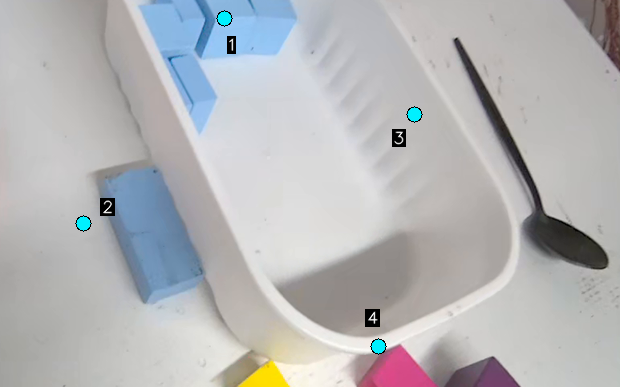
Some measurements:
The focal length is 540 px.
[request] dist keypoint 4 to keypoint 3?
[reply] 6.6in
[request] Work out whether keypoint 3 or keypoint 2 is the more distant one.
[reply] keypoint 3
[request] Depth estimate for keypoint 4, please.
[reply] 8.5in
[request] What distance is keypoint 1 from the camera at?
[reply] 12.6in
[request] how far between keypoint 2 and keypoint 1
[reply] 5.6in
